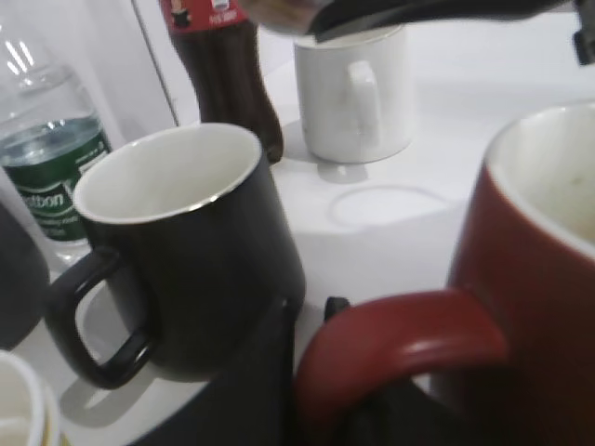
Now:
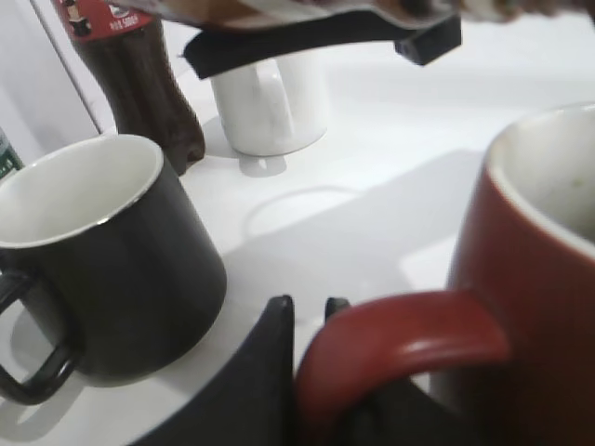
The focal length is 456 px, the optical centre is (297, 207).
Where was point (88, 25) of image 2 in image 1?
[189, 17]
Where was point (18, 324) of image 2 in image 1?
[91, 308]
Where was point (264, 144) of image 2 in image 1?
[346, 151]
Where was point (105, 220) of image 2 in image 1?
[198, 207]
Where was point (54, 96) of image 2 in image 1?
[142, 89]
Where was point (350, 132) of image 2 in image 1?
[438, 145]
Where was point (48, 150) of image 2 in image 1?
[131, 142]
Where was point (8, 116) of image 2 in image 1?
[99, 105]
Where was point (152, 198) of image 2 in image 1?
[244, 189]
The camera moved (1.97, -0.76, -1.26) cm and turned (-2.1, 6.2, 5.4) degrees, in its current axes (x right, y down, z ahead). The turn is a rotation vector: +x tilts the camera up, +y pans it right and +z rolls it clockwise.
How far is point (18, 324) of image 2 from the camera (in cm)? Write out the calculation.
In image 1: (91, 308)
Lens distortion: small
With the camera's turn undone = (91, 308) rotated by (2.1, -6.2, -5.4) degrees = (41, 318)
Parallax in x = 41 - 18 = 23 px
Pixels from centre = 41 - 297 = -256 px
Depth = (focal length · move right - pixels from centre · move ahead) / parallax = (456 · 1.97 - (-256) · (-1.26)) / 23 = (898.32 - 322.56) / 23 = 575.76 / 23 = 25.0 cm
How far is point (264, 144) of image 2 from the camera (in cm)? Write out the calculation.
In image 1: (346, 151)
Lens distortion: small
With the camera's turn undone = (346, 151) rotated by (2.1, -6.2, -5.4) degrees = (290, 132)
Parallax in x = 290 - 264 = 26 px
Pixels from centre = 290 - 297 = -7 px
Depth = (focal length · move right - pixels from centre · move ahead) / parallax = (456 · 1.97 - (-7) · (-1.26)) / 26 = (898.32 - 8.82) / 26 = 889.5 / 26 = 34.2 cm
